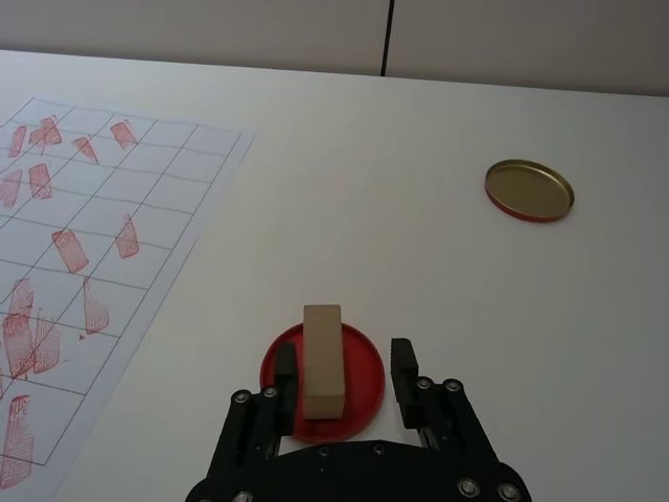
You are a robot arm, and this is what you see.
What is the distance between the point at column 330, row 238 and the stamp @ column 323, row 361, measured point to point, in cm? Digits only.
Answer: 11.1
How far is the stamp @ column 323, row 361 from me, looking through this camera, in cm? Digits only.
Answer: 19.3
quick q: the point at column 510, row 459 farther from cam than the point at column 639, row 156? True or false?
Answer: false
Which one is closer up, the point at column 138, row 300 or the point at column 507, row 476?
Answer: point at column 507, row 476
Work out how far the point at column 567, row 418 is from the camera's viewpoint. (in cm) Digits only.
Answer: 21.7
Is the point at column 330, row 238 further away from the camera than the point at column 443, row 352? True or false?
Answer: true
